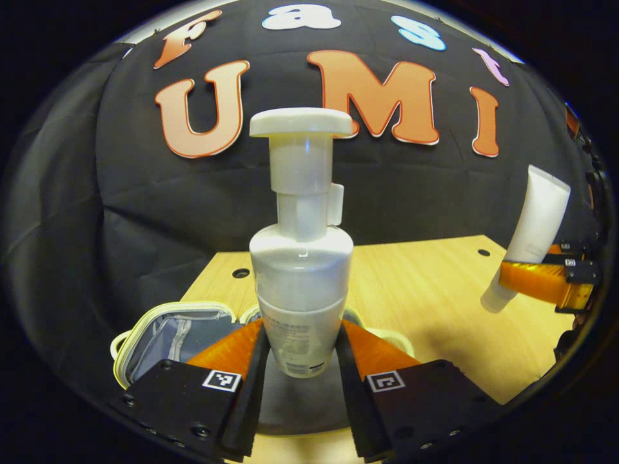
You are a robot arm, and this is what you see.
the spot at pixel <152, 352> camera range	23.9 cm
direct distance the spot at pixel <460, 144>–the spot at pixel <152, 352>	101.7 cm
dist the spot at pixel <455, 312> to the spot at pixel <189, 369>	54.6 cm
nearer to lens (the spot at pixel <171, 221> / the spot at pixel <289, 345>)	The spot at pixel <289, 345>
